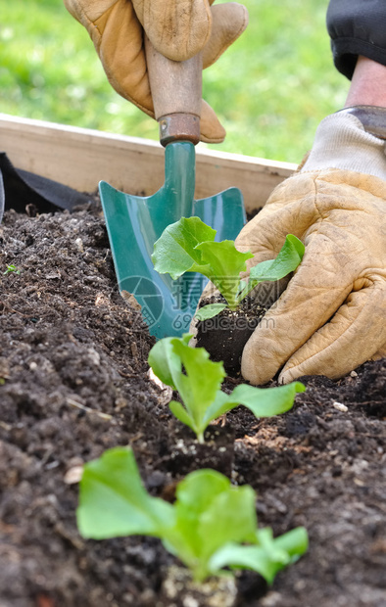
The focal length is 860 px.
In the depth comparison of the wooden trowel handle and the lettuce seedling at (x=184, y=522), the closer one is the lettuce seedling.
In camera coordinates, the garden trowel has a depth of 60.3 centimeters.
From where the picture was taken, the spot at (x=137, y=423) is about 41.2 centimeters away.
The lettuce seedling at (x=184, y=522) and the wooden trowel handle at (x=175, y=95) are 33.4 centimeters apart.
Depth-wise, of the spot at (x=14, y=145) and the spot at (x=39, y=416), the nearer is the spot at (x=39, y=416).
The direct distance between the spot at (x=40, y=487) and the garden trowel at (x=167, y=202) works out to 29.4 centimeters.
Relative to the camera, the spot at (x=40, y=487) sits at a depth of 35.3 centimeters.
